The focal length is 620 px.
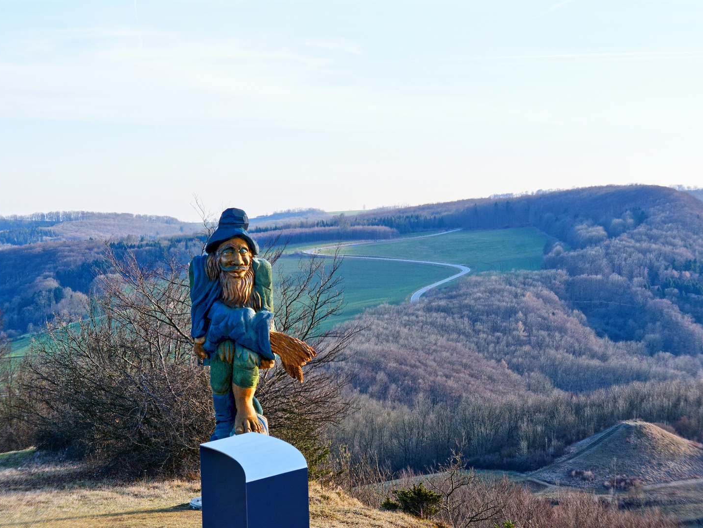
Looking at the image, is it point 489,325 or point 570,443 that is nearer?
point 570,443

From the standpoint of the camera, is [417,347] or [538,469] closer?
[538,469]

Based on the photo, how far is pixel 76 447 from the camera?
17.1 m

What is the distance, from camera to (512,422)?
4166 centimetres

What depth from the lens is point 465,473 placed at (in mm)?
26499

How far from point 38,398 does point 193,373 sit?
10.6 m

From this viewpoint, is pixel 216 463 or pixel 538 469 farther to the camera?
pixel 538 469

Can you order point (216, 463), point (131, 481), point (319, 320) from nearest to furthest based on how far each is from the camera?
1. point (216, 463)
2. point (131, 481)
3. point (319, 320)

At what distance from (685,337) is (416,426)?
150ft

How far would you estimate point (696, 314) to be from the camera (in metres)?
74.4

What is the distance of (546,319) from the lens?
2786 inches

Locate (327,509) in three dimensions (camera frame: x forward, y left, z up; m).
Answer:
(10.87, 0.42, -4.32)

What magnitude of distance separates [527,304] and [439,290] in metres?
11.0

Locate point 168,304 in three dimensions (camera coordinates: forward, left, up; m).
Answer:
(16.14, 4.79, -1.06)

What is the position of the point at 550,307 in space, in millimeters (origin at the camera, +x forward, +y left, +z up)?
(74201, -23926, -5210)

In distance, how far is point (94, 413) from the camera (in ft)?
51.7

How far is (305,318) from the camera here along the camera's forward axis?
59.2 ft

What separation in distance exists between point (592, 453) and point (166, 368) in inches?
1154

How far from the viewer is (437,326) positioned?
64.8 metres

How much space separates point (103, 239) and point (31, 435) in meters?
10.8

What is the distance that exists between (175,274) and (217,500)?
1319 cm

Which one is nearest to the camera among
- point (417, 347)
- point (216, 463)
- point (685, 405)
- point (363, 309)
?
point (216, 463)

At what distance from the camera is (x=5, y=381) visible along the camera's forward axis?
33408 millimetres
